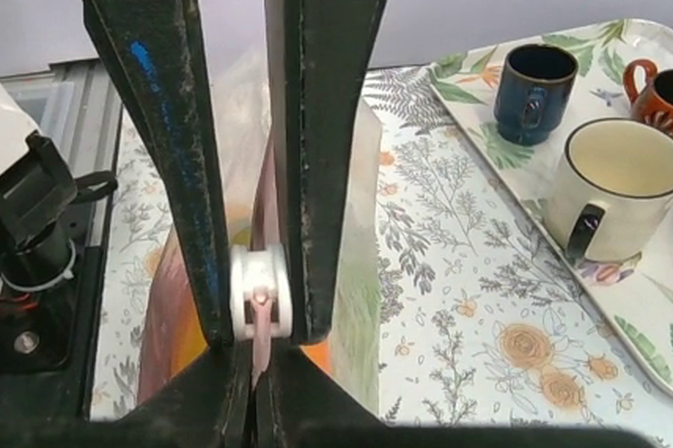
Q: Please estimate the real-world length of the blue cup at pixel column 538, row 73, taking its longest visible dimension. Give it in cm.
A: 9
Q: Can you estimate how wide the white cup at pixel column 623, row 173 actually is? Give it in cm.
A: 9
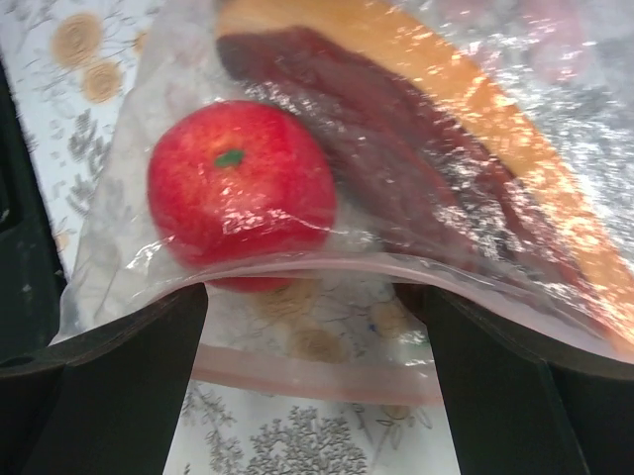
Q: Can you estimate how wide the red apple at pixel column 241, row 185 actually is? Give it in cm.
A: 7
